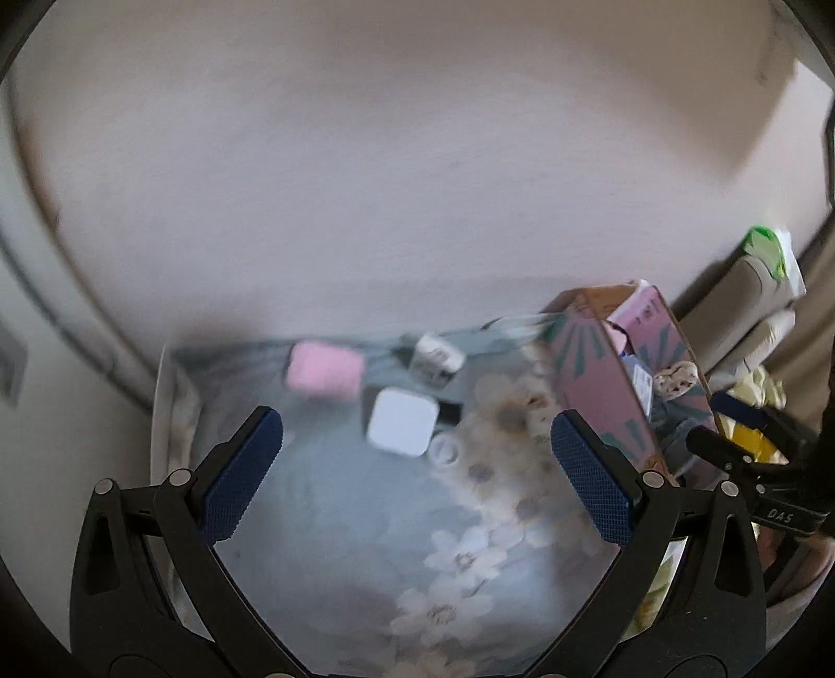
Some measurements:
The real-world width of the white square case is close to 66 mm.
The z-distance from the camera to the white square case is 318 mm.
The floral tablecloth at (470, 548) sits 287 mm from the camera.
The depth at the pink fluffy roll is 325 mm.
